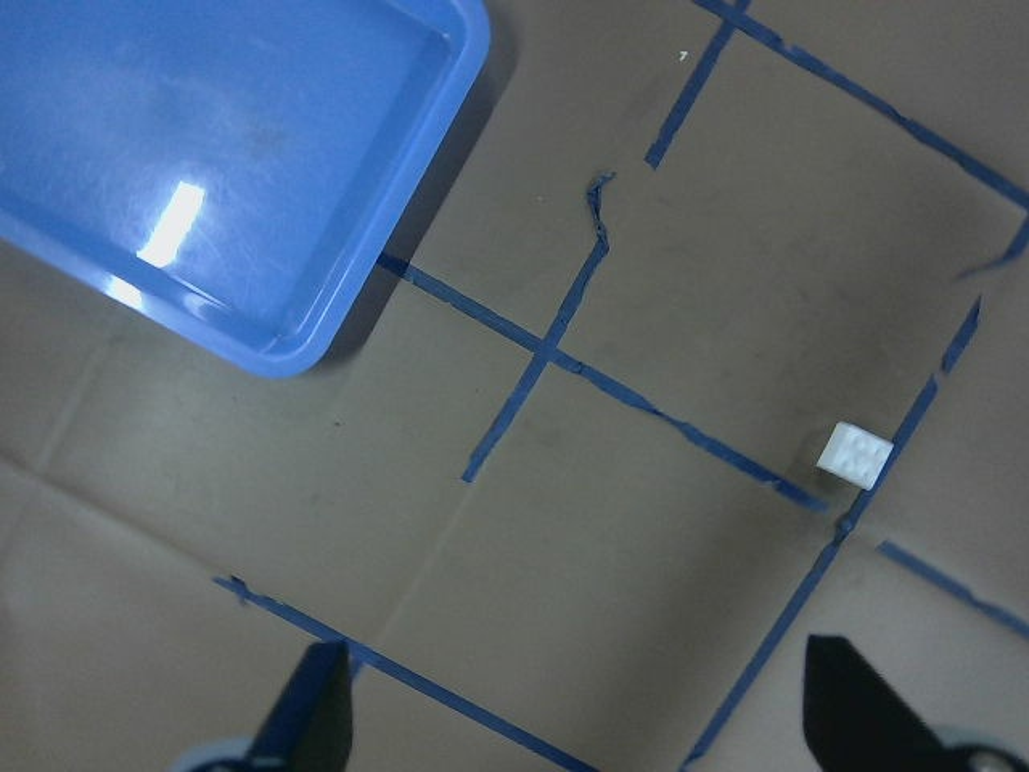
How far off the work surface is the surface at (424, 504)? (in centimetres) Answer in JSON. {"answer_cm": 0.0}
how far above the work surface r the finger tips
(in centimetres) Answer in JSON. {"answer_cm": 33.6}
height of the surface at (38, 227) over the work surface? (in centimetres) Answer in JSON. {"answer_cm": 2.2}
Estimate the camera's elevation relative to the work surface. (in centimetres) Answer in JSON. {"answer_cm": 48.8}
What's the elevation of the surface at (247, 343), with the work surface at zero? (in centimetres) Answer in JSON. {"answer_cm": 2.5}
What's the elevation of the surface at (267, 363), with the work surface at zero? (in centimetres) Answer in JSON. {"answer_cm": 3.1}
